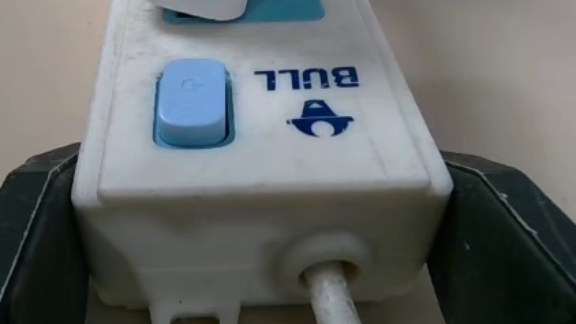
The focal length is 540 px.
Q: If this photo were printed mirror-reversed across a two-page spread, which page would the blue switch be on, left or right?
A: right
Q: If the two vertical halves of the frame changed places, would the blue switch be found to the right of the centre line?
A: yes
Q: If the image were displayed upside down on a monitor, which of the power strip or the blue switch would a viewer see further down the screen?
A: the blue switch
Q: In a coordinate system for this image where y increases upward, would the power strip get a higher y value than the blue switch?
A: no
